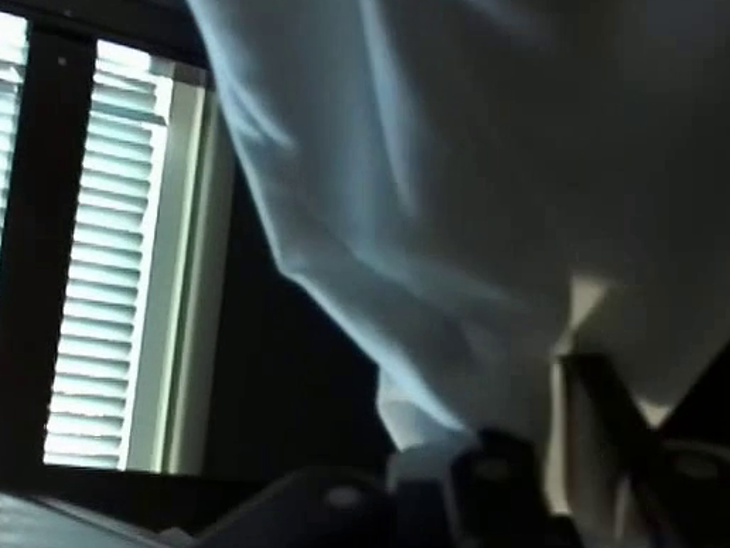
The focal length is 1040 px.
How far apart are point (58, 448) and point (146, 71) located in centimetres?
50.2

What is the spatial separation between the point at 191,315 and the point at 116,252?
0.128m

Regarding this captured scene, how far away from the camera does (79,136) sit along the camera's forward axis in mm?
1285

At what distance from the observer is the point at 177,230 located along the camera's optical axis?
1.391m

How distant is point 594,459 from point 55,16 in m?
1.198

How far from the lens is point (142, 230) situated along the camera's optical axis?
4.548 ft

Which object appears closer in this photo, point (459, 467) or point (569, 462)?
point (459, 467)

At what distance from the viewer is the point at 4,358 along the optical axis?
1.217 metres

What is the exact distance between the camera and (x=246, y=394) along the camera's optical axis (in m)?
1.423

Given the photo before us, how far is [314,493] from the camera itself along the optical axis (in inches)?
4.63

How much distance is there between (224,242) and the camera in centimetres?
140.7

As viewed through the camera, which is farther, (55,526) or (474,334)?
(55,526)

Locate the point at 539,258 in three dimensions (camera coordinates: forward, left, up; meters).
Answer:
(0.156, -0.026, 0.002)

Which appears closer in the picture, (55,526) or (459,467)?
(459,467)

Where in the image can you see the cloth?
(528, 122)

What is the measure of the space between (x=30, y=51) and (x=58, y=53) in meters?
0.034

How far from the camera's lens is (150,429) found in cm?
135.3

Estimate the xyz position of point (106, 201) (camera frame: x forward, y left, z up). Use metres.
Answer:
(1.361, 0.340, 0.094)
